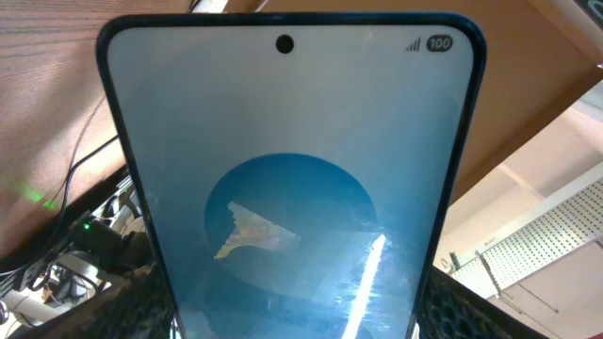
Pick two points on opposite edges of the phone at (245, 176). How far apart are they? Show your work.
Actual span ≈ 7.7 cm
Opposite edges: (131, 176), (454, 176)
Span in pixels = 454 - 131 = 323 px
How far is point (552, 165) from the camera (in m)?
2.095
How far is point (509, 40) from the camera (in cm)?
72.2
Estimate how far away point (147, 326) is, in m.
0.080
